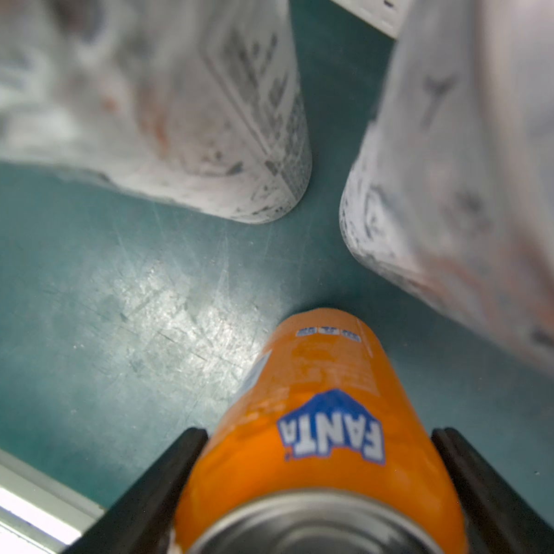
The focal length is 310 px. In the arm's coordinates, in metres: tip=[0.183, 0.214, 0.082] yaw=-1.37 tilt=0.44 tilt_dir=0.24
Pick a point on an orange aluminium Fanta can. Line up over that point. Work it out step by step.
Orange aluminium Fanta can: pixel (318, 472)
Going straight down, the gripper lands at: (317, 366)
Gap right in the picture ≈ 0.001 m
Gap up in the picture ≈ 0.018 m (measured in the arm's xy plane; from this camera angle, the point appears below the landing spot)
Picture right, in the arm's axes = (cos(yaw), sin(yaw)) = (cos(-1.37), sin(-1.37)) = (0.199, -0.980)
Picture up, in the arm's axes = (-sin(yaw), cos(yaw)) = (0.980, 0.199)
Move = gap right × picture right + gap up × picture up = 0.001 × (0.199, -0.980) + 0.018 × (0.980, 0.199) = (0.018, 0.003) m
New position = tip + move = (0.183, 0.214) + (0.018, 0.003) = (0.201, 0.217) m
Distance to move = √(0.018² + 0.003²) = 0.018 m
Already lined up (within 0.02 m)? 0.018 < 0.02, so yes
